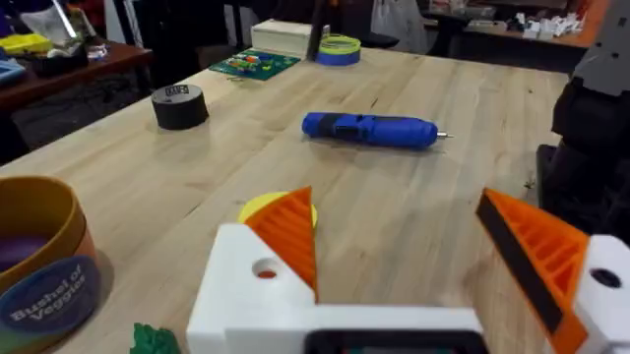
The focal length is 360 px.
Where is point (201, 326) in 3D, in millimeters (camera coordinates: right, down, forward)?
(-35, 46, 112)

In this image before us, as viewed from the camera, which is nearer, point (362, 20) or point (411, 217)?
point (411, 217)

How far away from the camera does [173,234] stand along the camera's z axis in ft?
1.341

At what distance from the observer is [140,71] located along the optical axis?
2.850m

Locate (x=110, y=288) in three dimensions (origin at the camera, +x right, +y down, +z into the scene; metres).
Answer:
(-0.196, 0.105, 0.349)

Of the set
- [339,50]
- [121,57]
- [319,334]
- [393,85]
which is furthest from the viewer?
[121,57]

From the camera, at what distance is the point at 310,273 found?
0.139 m

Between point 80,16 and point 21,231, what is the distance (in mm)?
1397

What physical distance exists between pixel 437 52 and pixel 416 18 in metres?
0.315

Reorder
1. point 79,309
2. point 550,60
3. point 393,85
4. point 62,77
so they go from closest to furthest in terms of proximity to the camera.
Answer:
point 79,309, point 393,85, point 62,77, point 550,60

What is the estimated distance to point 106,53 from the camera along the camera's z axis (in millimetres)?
1324

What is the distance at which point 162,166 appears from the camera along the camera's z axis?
0.522 metres

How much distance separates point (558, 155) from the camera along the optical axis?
0.420m

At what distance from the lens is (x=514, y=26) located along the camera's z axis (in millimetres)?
1722

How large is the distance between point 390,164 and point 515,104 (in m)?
0.340

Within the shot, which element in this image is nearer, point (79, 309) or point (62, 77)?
point (79, 309)

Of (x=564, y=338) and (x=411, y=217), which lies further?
(x=411, y=217)

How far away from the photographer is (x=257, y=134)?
0.596 metres

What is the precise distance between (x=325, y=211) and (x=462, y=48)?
1.744 meters

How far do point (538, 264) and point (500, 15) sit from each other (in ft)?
6.689

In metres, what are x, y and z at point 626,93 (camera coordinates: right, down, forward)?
(0.294, -0.081, 0.335)

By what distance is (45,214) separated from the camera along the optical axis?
1.150 ft

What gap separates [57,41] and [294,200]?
5.441 feet
